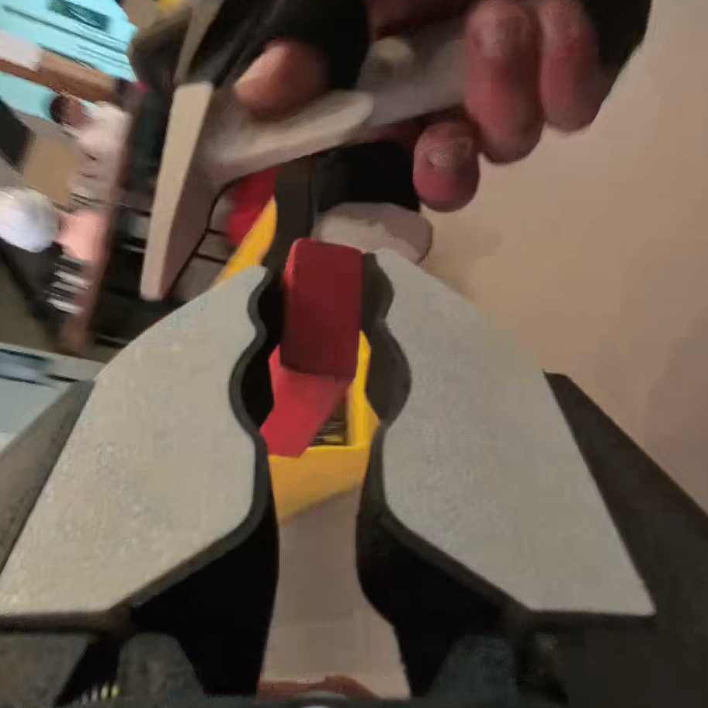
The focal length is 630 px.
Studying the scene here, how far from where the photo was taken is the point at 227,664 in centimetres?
34.4

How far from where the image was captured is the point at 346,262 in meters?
0.13

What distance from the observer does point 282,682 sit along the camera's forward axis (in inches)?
20.37

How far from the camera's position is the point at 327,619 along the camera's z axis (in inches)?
18.84

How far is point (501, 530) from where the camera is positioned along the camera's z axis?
0.239ft

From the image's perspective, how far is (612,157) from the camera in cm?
31.9

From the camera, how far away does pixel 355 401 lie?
0.40 meters

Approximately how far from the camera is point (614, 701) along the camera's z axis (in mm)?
59

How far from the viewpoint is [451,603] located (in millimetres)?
68
